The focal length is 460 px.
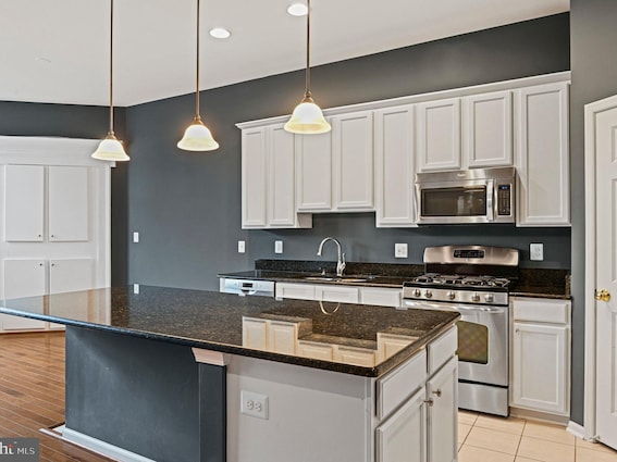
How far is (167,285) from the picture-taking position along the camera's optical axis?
5.62 m

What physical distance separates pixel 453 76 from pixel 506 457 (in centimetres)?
285

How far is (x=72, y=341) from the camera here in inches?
107

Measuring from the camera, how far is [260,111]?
4911 mm

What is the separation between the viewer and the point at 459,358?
327cm

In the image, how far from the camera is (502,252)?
3607 mm

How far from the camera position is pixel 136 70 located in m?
4.71

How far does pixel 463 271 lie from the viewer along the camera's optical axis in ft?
12.3

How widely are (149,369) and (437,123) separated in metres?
2.70

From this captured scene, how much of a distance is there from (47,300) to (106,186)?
3769 millimetres

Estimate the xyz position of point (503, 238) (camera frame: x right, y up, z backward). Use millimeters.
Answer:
(1539, -60, -3649)

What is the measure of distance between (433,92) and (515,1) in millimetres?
809

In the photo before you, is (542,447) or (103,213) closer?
(542,447)

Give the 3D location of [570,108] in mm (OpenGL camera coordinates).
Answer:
(1742, 816, -3064)

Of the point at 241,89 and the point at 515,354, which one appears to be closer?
the point at 515,354

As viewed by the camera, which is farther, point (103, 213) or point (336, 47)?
point (103, 213)

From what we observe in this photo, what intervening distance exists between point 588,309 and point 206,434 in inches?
94.8

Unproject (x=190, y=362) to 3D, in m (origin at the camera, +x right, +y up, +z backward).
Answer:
(-0.54, -0.61, -2.15)

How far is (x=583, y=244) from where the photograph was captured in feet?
9.60

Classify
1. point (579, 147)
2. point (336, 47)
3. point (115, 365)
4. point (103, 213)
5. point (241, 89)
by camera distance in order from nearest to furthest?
1. point (115, 365)
2. point (579, 147)
3. point (336, 47)
4. point (241, 89)
5. point (103, 213)

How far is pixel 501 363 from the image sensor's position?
124 inches

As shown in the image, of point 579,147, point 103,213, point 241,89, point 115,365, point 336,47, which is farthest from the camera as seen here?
point 103,213

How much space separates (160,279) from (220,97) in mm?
2316
